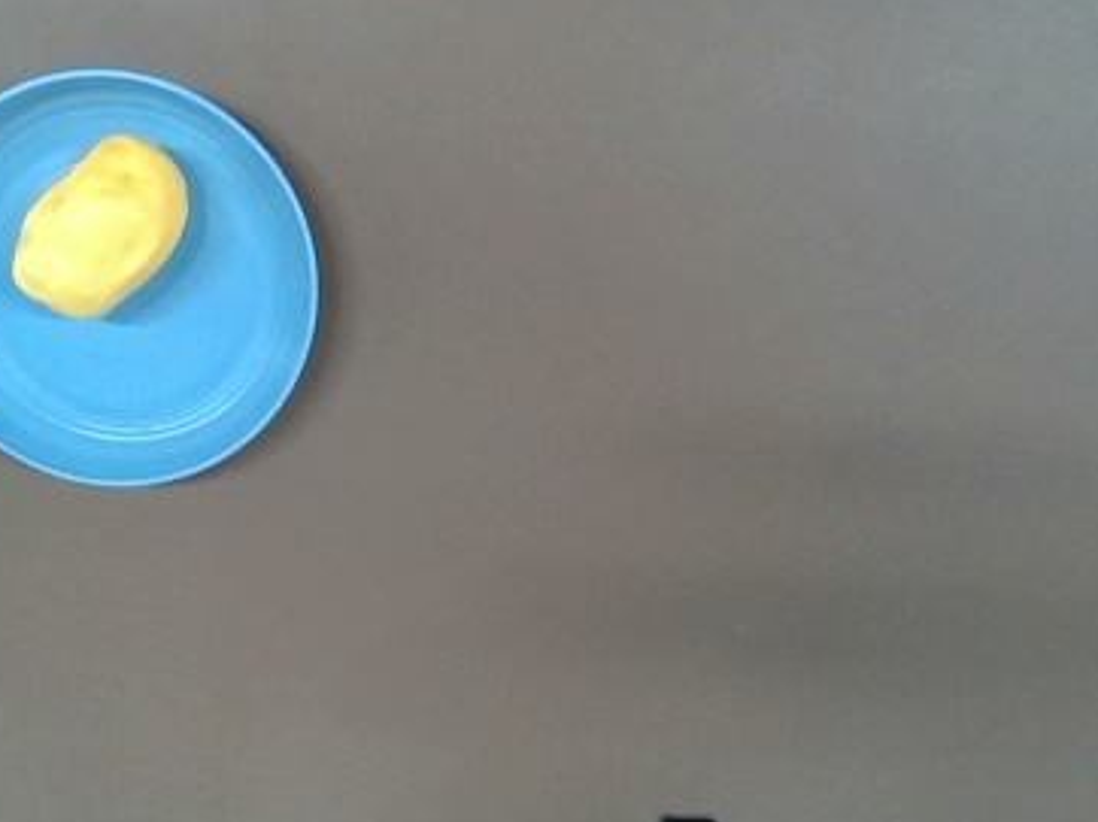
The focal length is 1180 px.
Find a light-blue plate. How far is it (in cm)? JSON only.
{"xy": [144, 392], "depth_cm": 59.0}
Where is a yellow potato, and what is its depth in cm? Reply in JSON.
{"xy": [98, 238], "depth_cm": 52.7}
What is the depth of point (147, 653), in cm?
63.3
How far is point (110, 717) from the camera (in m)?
0.64
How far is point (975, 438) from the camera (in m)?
0.60
